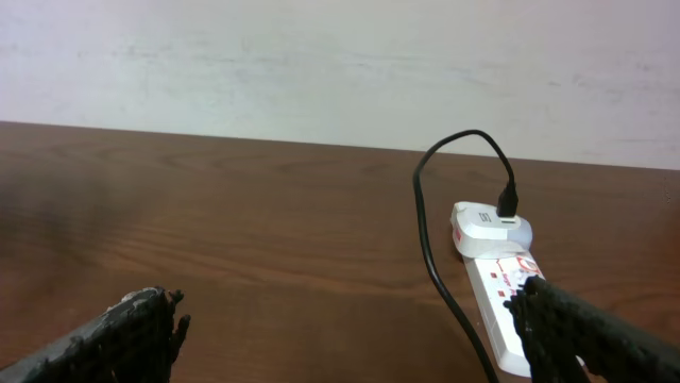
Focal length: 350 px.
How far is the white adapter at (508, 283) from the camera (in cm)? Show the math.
True span ≈ 6.3 cm
Endpoints: (475, 295), (541, 272)
Span in pixels = √((541 − 475)² + (295 − 272)²) = 70 px
Depth = focal length × true span ÷ span in pixels = 350 × 6.3 ÷ 70 = 31.5 cm
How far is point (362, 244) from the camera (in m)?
0.384
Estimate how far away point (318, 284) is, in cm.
33.0
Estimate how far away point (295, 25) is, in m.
0.537
